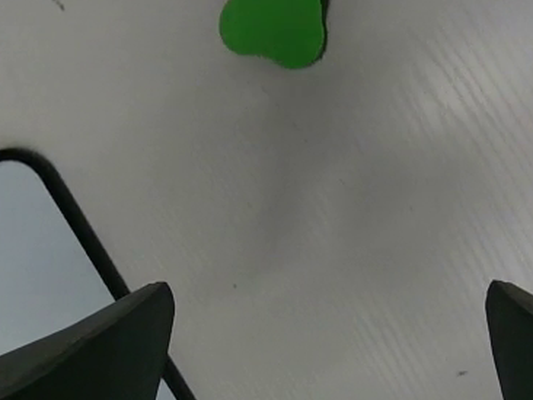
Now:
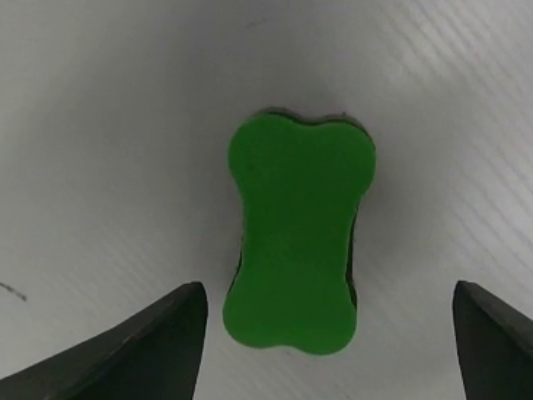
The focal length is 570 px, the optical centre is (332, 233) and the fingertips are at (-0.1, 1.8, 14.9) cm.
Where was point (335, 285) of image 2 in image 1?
[311, 6]
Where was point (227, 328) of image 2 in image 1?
[221, 32]
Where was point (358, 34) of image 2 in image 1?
out of view
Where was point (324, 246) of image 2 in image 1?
out of view
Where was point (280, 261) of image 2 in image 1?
out of view
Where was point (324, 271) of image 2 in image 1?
out of view
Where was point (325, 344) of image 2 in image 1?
[294, 60]
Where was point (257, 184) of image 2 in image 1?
out of view
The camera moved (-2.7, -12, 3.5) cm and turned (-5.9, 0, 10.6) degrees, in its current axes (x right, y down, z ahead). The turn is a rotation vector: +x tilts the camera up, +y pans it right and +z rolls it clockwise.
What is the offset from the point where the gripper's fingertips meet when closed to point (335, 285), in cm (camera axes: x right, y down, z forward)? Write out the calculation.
Match in image 1: (311, 6)
Lens distortion: small
Corrected for the turn = (311, 6) rotated by (5.9, 0, -10.6) degrees = (261, -57)
Shift in y = -57 - 285 = -342 px
Pixels from centre = -57 - 233 = -290 px
Depth = (focal length * move down - pixels from centre * move ahead) / shift = (570 * (-12) - (-290) * 3.5) / (-342) = (-6840 - (-1015)) / (-342) = -5825 / (-342) = 17.0 cm
Right of the camera = (x - centre x) * depth / focal length = (335 - 332) * 17.0 / 570 = 0.1 cm
Down from the camera = (y - centre y) * depth / focal length = (285 - 233) * 17.0 / 570 = 1.6 cm
Offset = (right, down, depth) - fingertips = (0.1, 1.6, 17.0) - (-0.1, 1.8, 14.9) = (0.2, -0.2, 2.1) cm
Between the fingers? maybe
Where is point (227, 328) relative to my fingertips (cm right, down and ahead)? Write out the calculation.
Match in image 1: (221, 32)
Lens distortion: small
Corrected for the turn = (221, 32) rotated by (5.9, 0, -10.6) degrees = (174, -11)
Shift in y = -11 - 328 = -339 px
Pixels from centre = -11 - 233 = -244 px
Depth = (focal length * move down - pixels from centre * move ahead) / shift = (570 * (-12) - (-244) * 3.5) / (-339) = (-6840 - (-854)) / (-339) = -5986 / (-339) = 17.7 cm
Right of the camera = (x - centre x) * depth / focal length = (227 - 332) * 17.7 / 570 = -3.3 cm
Down from the camera = (y - centre y) * depth / focal length = (328 - 233) * 17.7 / 570 = 3.0 cm
Offset = (right, down, depth) - fingertips = (-3.3, 3.0, 17.7) - (-0.1, 1.8, 14.9) = (-3.2, 1.2, 2.8) cm
Between the fingers? no
